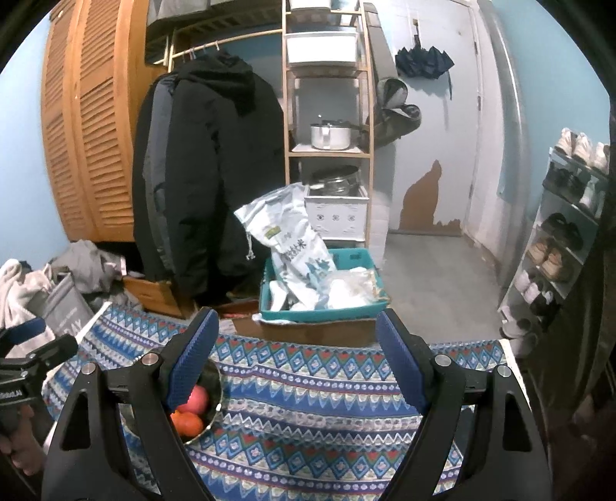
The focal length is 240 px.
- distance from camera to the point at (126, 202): 72.6 cm
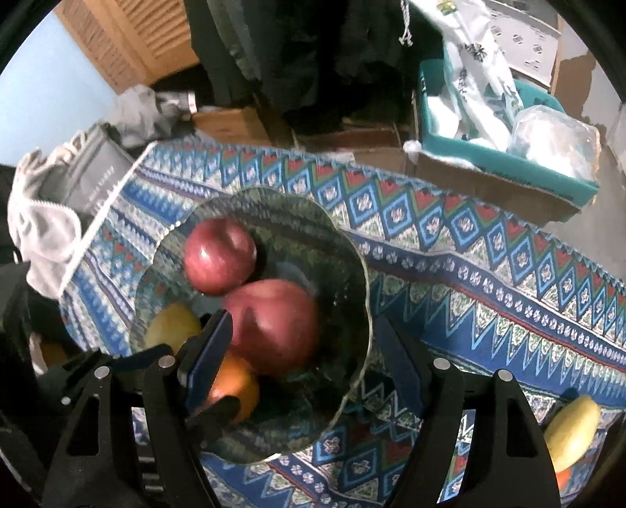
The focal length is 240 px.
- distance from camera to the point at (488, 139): 26.2 cm
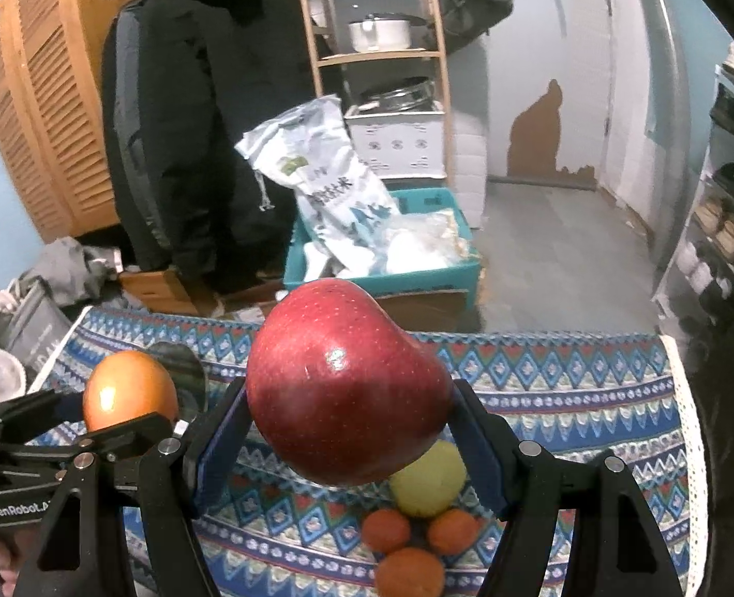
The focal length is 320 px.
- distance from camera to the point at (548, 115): 119.5 cm
